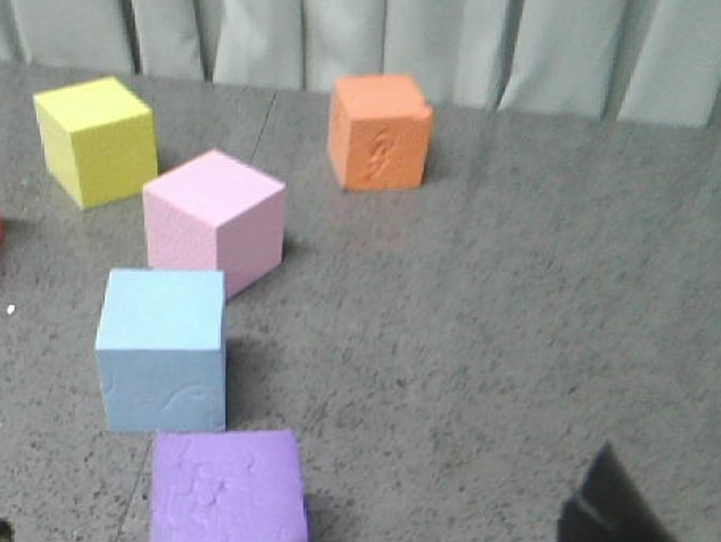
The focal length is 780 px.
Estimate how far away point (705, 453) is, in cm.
40.0
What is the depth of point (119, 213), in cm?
54.2
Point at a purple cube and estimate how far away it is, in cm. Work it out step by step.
Location: (231, 536)
Endpoints: (151, 536), (306, 534)
Apparent span = sqrt((306 - 151)**2 + (536 - 534)**2) = 155 px
Real span ~ 5.7 cm
Distance from the camera = focal length * real span / apparent span = 780 * 5.7 / 155 = 28.7 cm
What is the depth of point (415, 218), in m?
0.55
